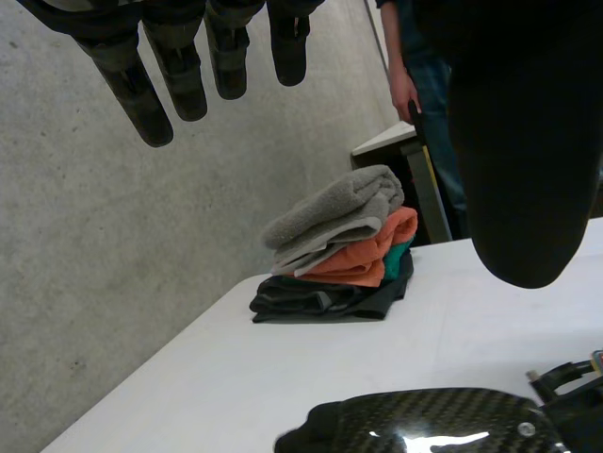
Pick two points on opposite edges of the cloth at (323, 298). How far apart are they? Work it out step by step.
Real size ~ 27.4 cm
Edge pixels: (252, 311), (407, 283)
Apparent size = sqrt((407 - 252)**2 + (311 - 283)**2) = 158 px
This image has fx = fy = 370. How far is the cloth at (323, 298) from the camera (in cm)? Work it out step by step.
Distance from the camera = focal length * real size / apparent size = 370 * 27.4 / 158 = 64.2 cm
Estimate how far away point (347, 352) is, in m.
0.488
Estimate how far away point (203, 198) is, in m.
0.909
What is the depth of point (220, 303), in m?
0.861
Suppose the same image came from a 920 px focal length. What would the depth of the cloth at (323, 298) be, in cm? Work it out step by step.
Distance from the camera = focal length * real size / apparent size = 920 * 27.4 / 158 = 159.5 cm
